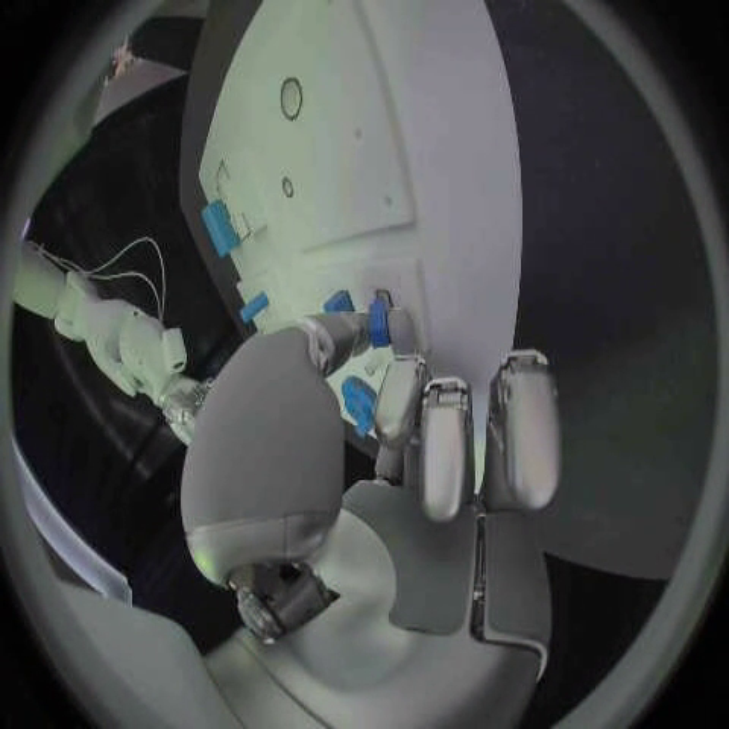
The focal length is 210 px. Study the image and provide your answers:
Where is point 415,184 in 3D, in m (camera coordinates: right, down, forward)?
(0.023, -0.068, 0.082)

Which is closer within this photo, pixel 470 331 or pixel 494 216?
pixel 494 216

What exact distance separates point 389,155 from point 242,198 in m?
0.15

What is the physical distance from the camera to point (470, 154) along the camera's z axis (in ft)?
0.20

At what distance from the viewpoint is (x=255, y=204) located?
0.505 ft

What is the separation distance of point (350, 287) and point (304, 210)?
5.6 cm

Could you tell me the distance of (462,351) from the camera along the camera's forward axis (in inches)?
4.63

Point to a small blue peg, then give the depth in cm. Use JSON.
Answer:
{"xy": [378, 321], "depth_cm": 11.8}

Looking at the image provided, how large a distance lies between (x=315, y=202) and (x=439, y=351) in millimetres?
113

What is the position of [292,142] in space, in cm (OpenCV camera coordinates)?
(-4.8, -11.4, 9.6)

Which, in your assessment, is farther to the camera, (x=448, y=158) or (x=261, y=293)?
(x=261, y=293)

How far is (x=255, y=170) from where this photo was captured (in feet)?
0.43

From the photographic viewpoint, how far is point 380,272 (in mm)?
118

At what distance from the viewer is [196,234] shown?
1.278 feet

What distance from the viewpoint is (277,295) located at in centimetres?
22.4

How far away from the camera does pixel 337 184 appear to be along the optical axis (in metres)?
0.10

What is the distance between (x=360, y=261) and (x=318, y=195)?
0.04 m

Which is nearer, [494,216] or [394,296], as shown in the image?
[494,216]
